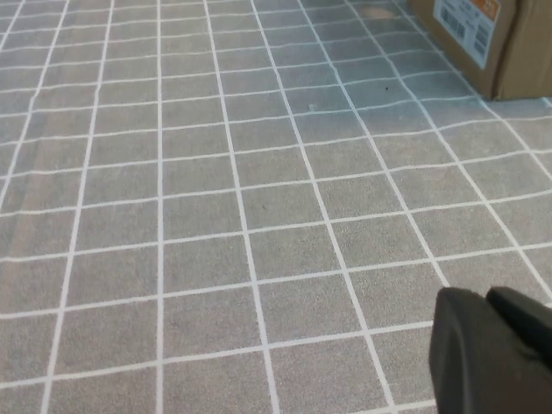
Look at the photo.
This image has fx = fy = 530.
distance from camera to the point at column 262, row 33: 0.50 meters
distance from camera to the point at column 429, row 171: 0.35 meters
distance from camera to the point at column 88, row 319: 0.26 meters
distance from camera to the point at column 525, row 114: 0.39 meters
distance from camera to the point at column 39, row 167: 0.35 meters
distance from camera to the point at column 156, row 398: 0.23 meters
